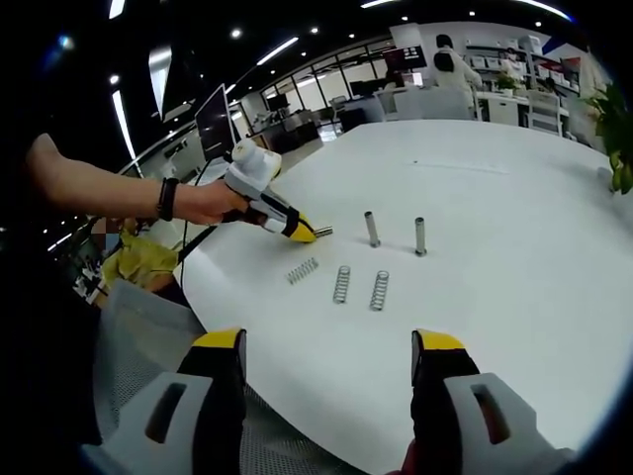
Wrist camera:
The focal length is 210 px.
Query: What's the camera's distance to pixel 333,294 (m)? Digits only.
Result: 0.274
Query: What depth does the camera see pixel 261,137 at (m)? Digits only.
Result: 4.380
Query: Compute the depth of pixel 263,410 in camera coordinates. Report lengths in m. Digits only.
Result: 0.182
Query: Where along the depth axis is pixel 321,411, counting from the camera (m)? Digits only.
Result: 0.160
Query: At what distance from the camera does pixel 189,175 appear (m)? Digits only.
Result: 4.454
Query: Is pixel 329,314 nearer the camera than pixel 259,256 is?
Result: Yes
Query: Please estimate how far pixel 329,314 lies from pixel 189,175. Report lengths in m. Digits only.
Result: 5.795
